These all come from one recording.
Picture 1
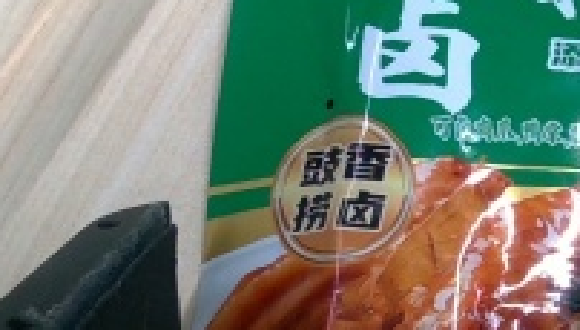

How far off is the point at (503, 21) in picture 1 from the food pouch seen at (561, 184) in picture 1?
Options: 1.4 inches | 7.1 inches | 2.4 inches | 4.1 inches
1.4 inches

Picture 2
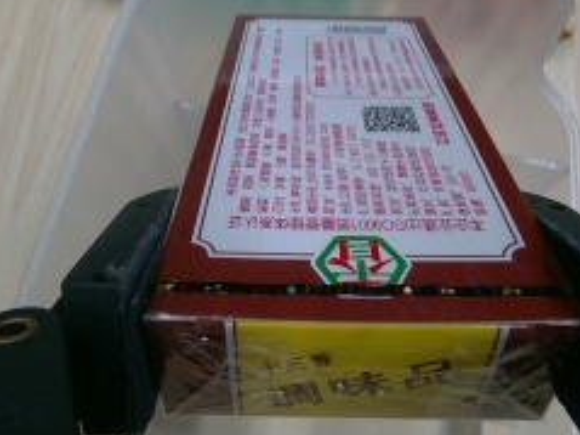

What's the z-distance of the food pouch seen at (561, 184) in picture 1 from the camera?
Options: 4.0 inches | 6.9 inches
4.0 inches

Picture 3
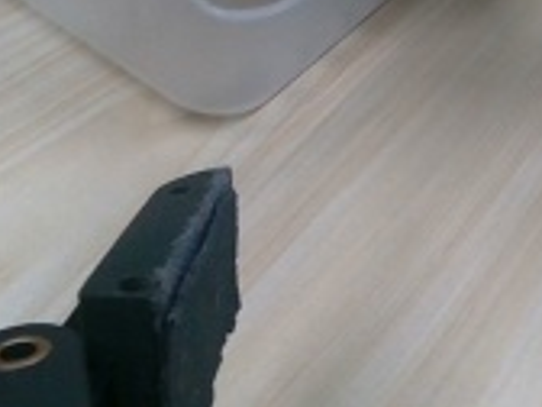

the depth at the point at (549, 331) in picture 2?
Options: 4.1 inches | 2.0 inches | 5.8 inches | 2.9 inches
2.9 inches

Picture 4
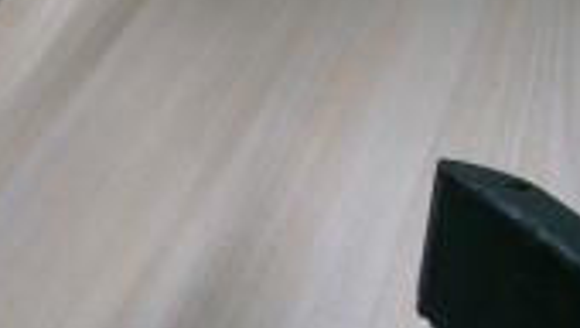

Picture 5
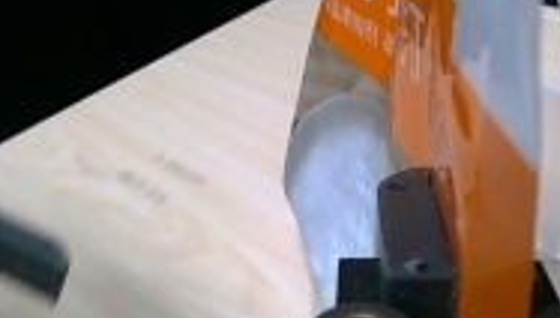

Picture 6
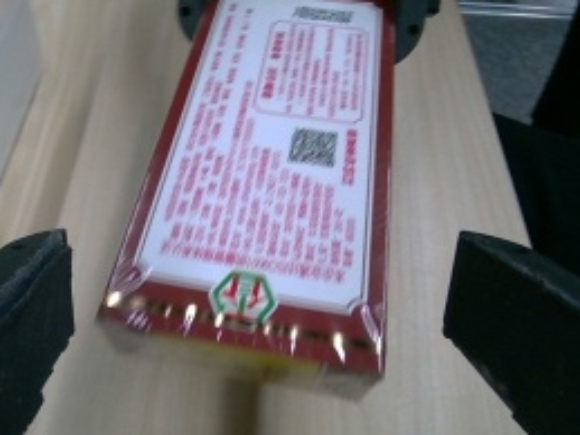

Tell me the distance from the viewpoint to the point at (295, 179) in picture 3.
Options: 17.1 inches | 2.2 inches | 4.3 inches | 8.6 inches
8.6 inches

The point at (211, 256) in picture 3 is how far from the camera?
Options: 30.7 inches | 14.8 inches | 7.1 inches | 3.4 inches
3.4 inches

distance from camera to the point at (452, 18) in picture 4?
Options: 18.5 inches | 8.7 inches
8.7 inches

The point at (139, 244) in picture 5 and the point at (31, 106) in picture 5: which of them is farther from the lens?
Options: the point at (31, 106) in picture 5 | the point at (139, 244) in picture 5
the point at (31, 106) in picture 5

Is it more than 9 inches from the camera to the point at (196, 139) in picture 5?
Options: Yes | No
Yes

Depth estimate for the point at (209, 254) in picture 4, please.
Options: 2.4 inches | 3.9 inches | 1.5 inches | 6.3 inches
6.3 inches

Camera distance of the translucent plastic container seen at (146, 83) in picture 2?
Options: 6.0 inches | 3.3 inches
6.0 inches

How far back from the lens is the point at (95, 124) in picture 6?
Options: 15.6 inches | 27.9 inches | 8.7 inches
8.7 inches

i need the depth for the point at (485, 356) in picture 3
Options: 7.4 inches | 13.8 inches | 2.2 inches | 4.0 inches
7.4 inches

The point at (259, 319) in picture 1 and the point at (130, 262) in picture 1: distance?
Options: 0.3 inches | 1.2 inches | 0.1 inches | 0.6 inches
1.2 inches

